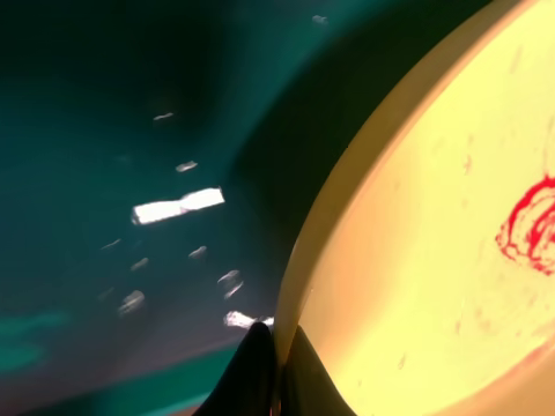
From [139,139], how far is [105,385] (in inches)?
4.58

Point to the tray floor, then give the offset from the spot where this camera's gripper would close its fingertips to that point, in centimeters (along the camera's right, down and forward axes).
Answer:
[44,139], offset (-5.9, -5.2, 0.1)

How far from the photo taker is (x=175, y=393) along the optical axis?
165mm

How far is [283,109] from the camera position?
0.357 ft

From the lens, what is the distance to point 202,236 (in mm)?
128

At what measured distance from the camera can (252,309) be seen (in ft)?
0.511

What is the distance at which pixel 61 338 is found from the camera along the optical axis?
0.138 meters

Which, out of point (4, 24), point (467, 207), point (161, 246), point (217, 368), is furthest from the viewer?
point (217, 368)

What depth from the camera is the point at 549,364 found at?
0.515 feet

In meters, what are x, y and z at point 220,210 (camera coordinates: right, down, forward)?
(-0.019, 0.001, 0.124)

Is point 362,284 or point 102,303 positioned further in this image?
point 102,303

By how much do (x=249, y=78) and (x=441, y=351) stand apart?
108 mm

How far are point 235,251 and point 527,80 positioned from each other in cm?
10.0

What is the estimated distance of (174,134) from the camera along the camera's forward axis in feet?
0.343

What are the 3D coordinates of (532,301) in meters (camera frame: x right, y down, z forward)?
(0.095, 0.035, 0.138)

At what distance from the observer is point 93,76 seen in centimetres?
9.1

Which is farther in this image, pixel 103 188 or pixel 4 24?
pixel 103 188

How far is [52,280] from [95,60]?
2.92 inches
